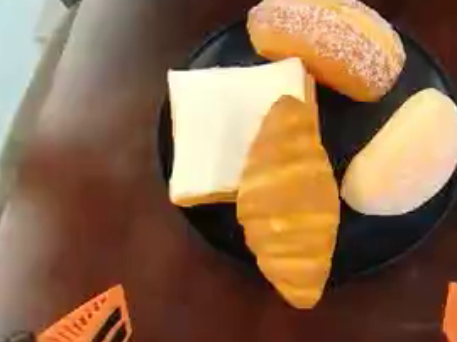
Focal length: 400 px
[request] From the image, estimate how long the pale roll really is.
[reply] About 0.104 metres.
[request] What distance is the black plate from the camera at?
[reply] About 0.314 metres.
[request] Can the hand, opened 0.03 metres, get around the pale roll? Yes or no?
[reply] No.
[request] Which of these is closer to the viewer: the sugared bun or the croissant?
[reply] The croissant.
